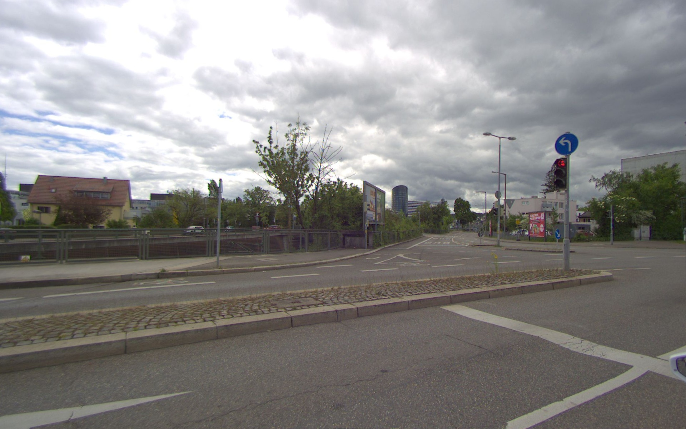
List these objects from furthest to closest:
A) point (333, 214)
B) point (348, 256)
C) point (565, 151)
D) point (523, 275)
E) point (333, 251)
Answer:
point (333, 214) → point (333, 251) → point (348, 256) → point (565, 151) → point (523, 275)

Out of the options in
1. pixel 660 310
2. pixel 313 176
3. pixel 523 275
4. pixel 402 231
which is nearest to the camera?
pixel 660 310

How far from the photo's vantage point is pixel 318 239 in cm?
1969

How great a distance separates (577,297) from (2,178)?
10298 cm

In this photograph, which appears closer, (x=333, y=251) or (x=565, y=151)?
(x=565, y=151)

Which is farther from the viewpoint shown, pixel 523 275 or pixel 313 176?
pixel 313 176

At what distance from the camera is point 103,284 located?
874cm

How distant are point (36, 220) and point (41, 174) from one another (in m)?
18.3

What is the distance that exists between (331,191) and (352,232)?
15.5ft

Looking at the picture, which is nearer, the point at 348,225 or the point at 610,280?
the point at 610,280

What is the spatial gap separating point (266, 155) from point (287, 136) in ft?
7.30

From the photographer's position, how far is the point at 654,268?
11.1 m

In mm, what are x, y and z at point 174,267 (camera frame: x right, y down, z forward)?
(-5175, 1478, 10632)

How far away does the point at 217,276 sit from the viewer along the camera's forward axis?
9.93 meters

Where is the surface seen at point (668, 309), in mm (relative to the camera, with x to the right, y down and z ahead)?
(5589, 1542, 6089)

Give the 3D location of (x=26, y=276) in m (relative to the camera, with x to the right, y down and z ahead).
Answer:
(-8.13, 1.45, 8.97)

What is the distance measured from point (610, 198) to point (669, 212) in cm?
1127

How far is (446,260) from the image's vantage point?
1426cm

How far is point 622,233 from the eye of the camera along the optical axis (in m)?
34.0

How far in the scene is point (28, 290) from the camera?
797 cm

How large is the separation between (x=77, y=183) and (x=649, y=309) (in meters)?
79.2

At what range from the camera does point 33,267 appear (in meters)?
10.1

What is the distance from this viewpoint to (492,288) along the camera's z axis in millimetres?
7169
